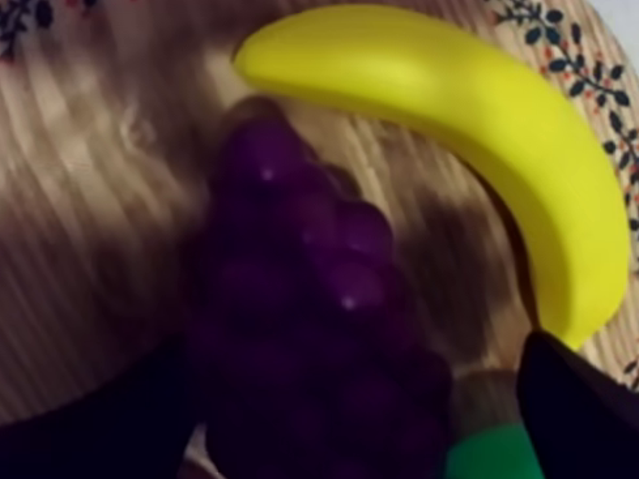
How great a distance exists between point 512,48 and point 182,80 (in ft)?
0.314

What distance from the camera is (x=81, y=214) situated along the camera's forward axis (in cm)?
12.0

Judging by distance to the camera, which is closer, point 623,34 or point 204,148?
point 204,148

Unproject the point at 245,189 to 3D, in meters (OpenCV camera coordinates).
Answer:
(-0.015, -0.010, 0.103)

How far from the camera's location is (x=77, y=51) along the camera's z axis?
112mm

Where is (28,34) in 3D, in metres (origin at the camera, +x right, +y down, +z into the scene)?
(-0.076, -0.051, 0.107)

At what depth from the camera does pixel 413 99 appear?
0.359ft

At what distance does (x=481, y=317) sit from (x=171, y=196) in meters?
0.102

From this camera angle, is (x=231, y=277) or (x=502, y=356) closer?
(x=231, y=277)

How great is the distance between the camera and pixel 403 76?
0.352 feet

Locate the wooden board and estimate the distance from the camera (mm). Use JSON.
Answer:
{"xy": [55, 162], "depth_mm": 115}

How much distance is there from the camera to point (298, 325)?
10.1 centimetres

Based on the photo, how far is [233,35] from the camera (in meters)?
0.121

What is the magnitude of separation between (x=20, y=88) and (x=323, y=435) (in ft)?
0.361

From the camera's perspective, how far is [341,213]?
4.17 inches

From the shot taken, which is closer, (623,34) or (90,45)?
(90,45)

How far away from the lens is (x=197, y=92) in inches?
4.82

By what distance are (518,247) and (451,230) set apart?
2.6cm
